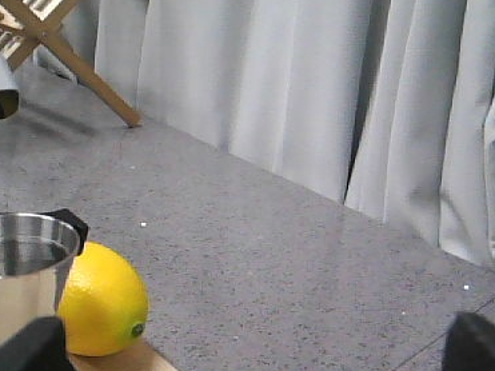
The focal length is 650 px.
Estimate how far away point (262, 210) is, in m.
0.683
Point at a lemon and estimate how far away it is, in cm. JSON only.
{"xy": [103, 310], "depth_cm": 37.2}
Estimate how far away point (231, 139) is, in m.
0.841
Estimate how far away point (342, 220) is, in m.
0.682
